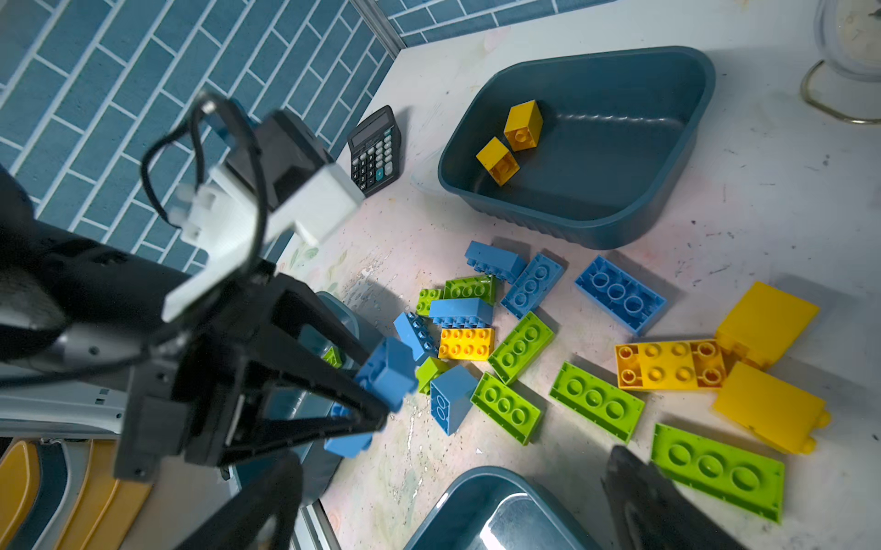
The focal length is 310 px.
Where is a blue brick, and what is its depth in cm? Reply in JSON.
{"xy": [625, 299], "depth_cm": 25.4}
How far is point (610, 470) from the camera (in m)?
0.087
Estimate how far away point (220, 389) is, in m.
0.125
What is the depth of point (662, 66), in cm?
27.5
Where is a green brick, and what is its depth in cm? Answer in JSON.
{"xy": [738, 476], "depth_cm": 18.9}
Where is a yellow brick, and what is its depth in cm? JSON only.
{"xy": [775, 409], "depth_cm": 17.6}
